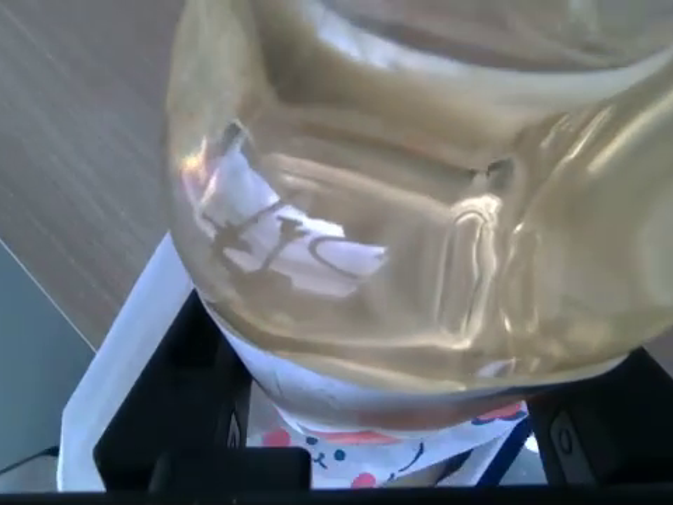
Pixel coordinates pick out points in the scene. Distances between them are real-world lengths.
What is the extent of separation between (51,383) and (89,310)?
771 millimetres

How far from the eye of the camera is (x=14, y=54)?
16.44 inches

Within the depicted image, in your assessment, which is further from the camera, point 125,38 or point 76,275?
point 125,38

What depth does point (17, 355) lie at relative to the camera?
0.96m

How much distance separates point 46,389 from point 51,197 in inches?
29.86

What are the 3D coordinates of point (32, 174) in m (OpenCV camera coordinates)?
(-0.255, -0.065, 0.374)

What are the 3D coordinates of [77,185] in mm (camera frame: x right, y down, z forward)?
(-217, -56, 374)

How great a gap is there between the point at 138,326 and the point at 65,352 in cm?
90.8

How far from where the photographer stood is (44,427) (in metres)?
0.91

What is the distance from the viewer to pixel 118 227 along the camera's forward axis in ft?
1.20

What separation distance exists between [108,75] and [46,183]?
123 millimetres

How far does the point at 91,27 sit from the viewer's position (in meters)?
0.44

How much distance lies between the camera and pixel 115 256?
0.35m

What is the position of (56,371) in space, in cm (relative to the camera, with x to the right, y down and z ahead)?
(-59.8, 25.3, 95.2)

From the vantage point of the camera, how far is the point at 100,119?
1.317 ft

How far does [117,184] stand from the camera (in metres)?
0.38

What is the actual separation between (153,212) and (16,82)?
19.1cm

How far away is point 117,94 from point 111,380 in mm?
295

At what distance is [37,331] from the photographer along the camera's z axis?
0.98 m
